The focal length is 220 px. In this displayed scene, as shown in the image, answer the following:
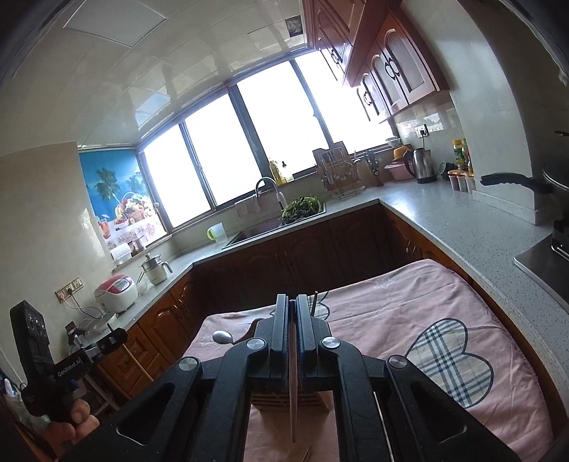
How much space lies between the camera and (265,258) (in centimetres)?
147.7

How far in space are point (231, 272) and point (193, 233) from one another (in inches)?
34.94

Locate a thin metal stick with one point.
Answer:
[292, 398]

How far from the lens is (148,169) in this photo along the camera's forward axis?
2.108m

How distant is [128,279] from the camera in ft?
3.762

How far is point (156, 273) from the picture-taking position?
1.355 metres

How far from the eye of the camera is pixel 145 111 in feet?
4.793

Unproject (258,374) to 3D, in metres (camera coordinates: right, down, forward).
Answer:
(-0.011, 0.046, 0.068)

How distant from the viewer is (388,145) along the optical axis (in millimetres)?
1676

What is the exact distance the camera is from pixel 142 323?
0.981 metres

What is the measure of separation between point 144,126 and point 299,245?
6.986ft

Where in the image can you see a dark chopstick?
(315,302)

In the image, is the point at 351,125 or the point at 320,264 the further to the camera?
the point at 351,125

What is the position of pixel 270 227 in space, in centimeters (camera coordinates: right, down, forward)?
(-14.9, -13.0, 170.6)

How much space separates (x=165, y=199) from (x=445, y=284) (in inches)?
104.37

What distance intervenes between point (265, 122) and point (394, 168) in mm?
1242

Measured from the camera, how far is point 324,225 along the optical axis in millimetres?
1348

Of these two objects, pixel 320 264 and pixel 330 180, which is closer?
pixel 320 264

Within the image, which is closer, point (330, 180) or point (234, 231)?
point (330, 180)

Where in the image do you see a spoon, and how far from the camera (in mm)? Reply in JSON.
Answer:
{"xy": [222, 337], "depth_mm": 347}
